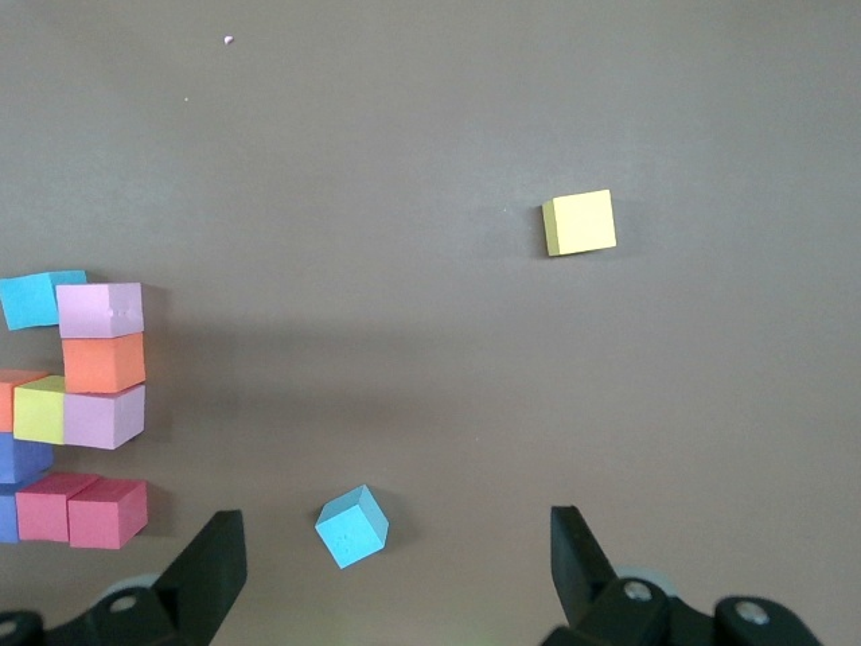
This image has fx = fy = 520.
**Need to align with the yellow cube at (579, 221): what's my horizontal and vertical correction? Roughly is fine. Tell me briefly.**
It needs 16 cm to the right and 12 cm up.

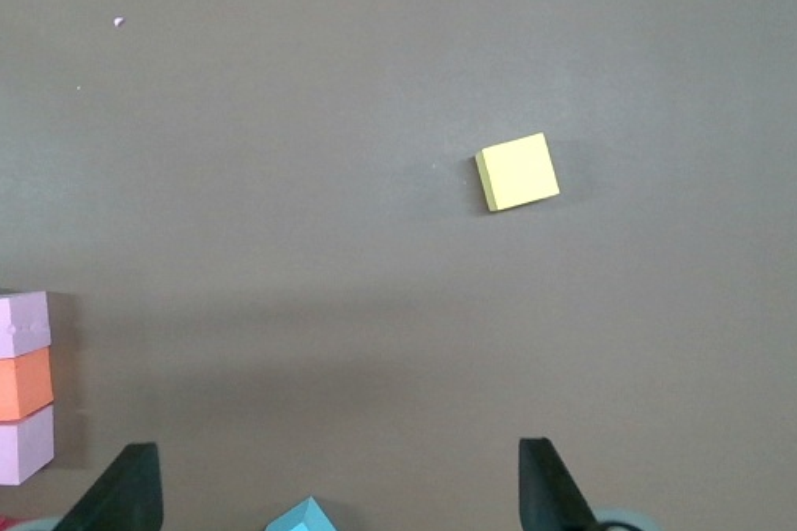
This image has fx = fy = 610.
**Need to align with the yellow cube at (515, 169): what's my horizontal and vertical correction? Roughly is fine. Tell me briefly.**
It needs 14 cm to the right and 7 cm up.

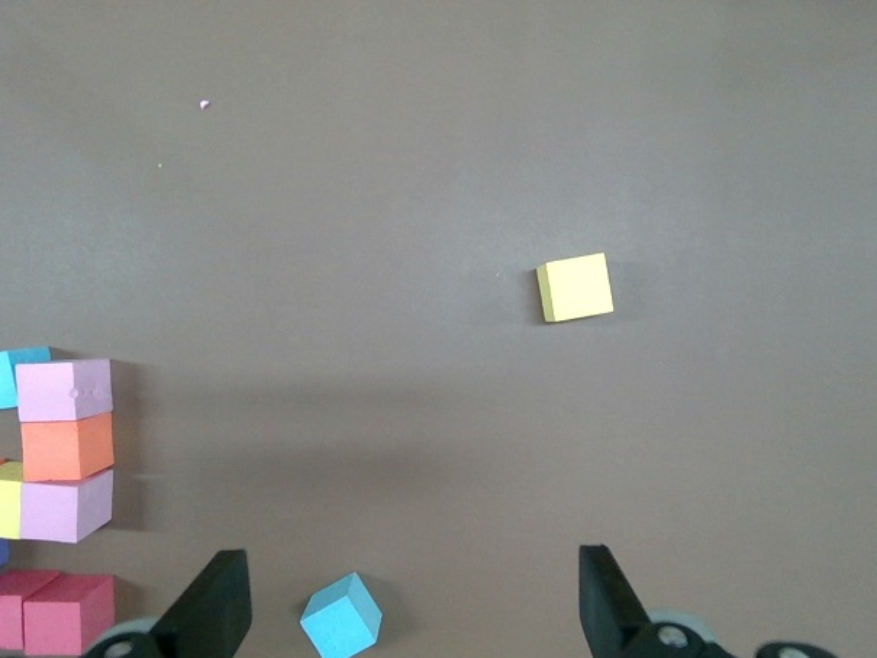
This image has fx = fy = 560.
**Need to align with the yellow cube at (573, 283): what's my horizontal and vertical correction? Roughly is fine. Tell me briefly.**
It needs 13 cm to the right and 8 cm up.

